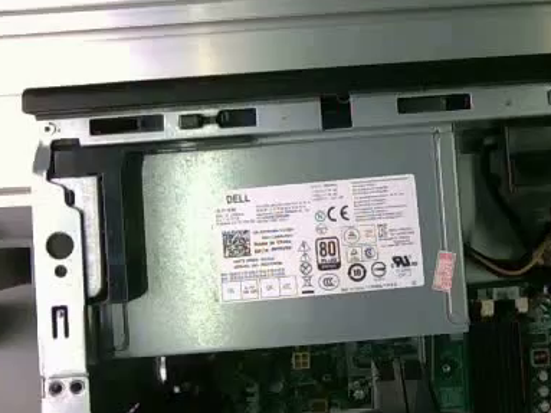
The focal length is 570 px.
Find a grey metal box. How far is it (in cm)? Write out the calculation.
Position in the image: (179, 318)
Edge pixels: (147, 251), (459, 229)
Span in pixels = sqrt((459 - 147)^2 + (251 - 229)^2) = 313 px
Actual span ≈ 11.8 cm
Distance = focal length * actual span / span in pixels = 570 * 11.8 / 313 = 21.5 cm
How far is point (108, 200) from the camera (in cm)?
20.3
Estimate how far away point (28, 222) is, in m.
0.36
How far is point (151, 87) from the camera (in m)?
0.21
